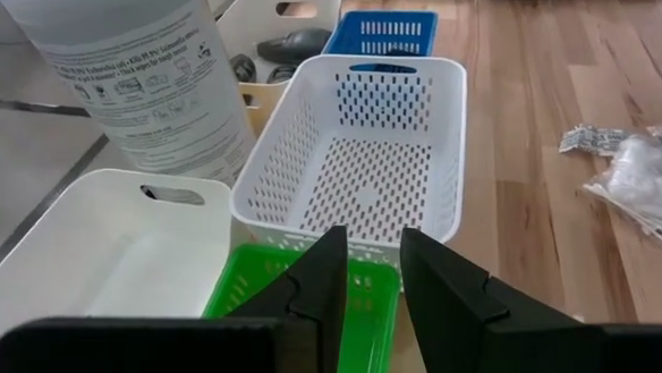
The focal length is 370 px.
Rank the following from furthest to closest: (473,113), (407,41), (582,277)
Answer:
(407,41), (473,113), (582,277)

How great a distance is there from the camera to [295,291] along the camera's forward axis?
67 millimetres

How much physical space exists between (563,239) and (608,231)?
0.04 m

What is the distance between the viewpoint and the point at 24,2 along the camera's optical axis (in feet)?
0.63

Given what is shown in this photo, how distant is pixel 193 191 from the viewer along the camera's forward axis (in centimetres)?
28.3

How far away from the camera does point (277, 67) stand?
50.3cm

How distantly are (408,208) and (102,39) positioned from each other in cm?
25.1

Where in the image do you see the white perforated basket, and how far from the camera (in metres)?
(366,159), 0.372 metres

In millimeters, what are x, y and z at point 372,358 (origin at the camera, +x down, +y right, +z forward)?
(115, 28, 244)

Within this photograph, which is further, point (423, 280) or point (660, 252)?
point (660, 252)

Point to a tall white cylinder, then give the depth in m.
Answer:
(125, 70), 0.218 m

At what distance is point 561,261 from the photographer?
0.912ft

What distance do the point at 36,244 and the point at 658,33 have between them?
0.69m

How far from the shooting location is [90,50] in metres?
0.21

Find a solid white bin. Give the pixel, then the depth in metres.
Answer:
[101, 245], 0.314 metres

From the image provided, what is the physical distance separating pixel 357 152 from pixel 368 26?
0.647 feet

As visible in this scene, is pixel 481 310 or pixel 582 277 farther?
pixel 582 277

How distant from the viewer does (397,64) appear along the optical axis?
336 mm

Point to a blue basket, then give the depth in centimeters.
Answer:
(390, 30), 46.8 centimeters

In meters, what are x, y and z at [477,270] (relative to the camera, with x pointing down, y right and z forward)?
(0.018, 0.031, 0.076)

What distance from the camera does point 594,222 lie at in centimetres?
29.4
